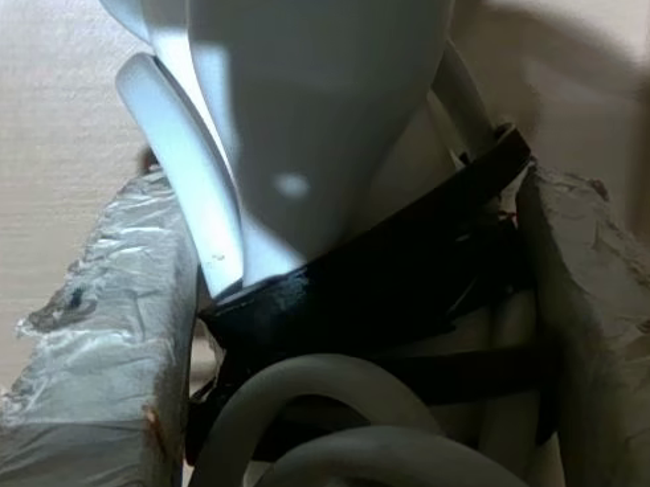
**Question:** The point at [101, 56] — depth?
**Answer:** 195 mm.

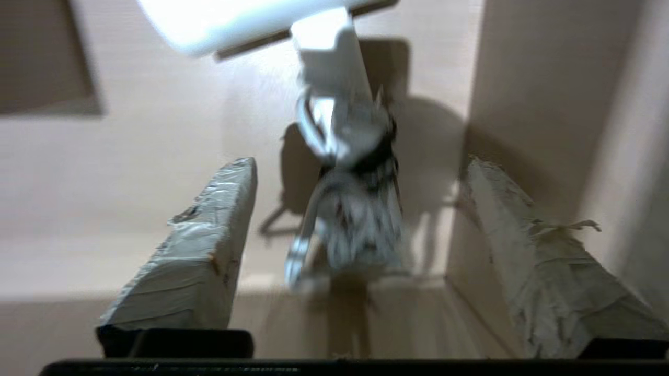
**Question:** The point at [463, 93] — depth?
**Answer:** 470 mm.

